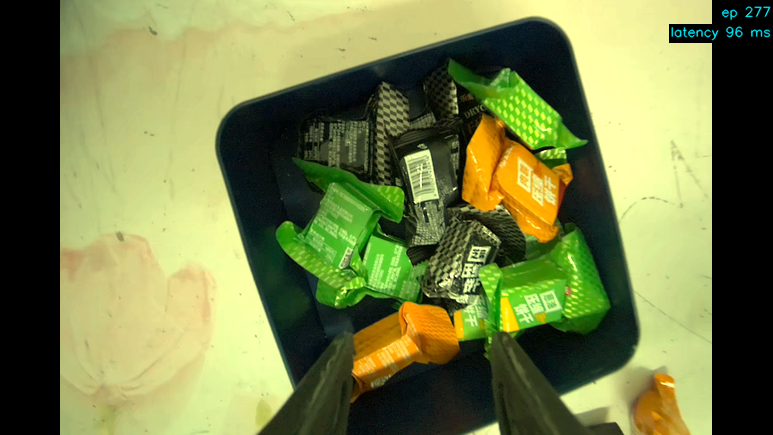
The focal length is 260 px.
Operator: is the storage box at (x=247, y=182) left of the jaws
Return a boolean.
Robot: true
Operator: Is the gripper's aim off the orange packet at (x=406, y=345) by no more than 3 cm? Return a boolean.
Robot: false
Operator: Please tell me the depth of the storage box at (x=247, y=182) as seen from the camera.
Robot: 14.1 cm
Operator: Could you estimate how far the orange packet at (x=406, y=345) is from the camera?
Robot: 16.0 cm
